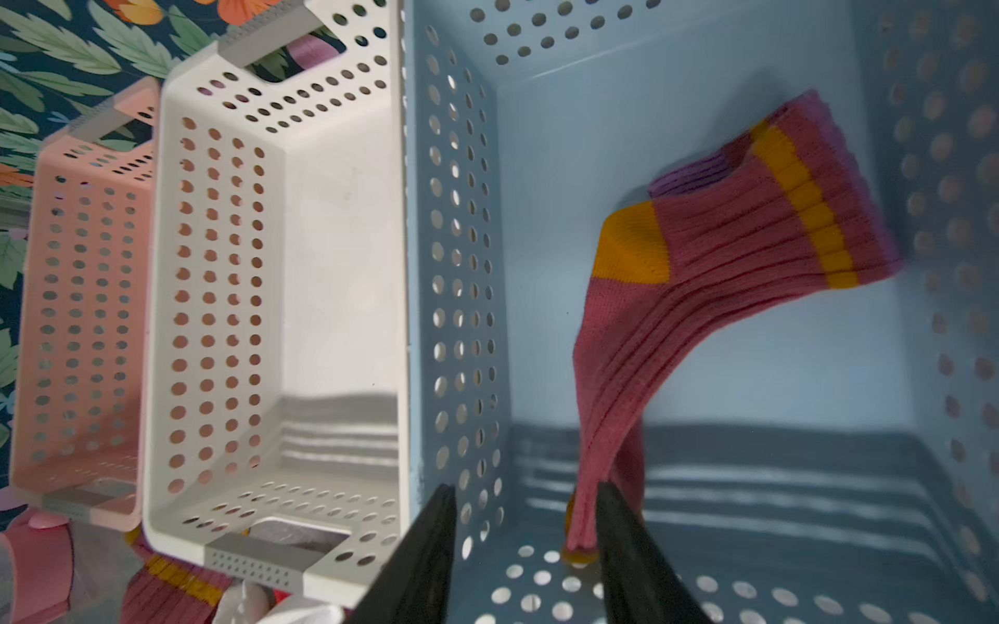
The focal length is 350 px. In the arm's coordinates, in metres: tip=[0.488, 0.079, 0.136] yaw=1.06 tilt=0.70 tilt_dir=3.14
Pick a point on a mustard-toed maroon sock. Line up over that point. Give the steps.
Mustard-toed maroon sock: pixel (757, 228)
Spot straight below the gripper: (575, 444)
Gap right in the picture ≈ 0.081 m
Gap up in the picture ≈ 0.091 m
Picture right, in the arm's axes = (cos(yaw), sin(yaw)) = (cos(1.06), sin(1.06)) = (0.489, 0.872)
Picture up, in the arm's axes = (-sin(yaw), cos(yaw)) = (-0.872, 0.489)
Move = gap right * picture right + gap up * picture up = 0.081 * (0.489, 0.872) + 0.091 * (-0.872, 0.489) = (-0.040, 0.115) m
Target = tip + move = (0.488, 0.079) + (-0.040, 0.115) = (0.448, 0.194) m
Length of the move = sqrt((-0.040)^2 + 0.115^2) = 0.122 m
Lined up already (within 0.02 m)? 0.122 >= 0.02, so no
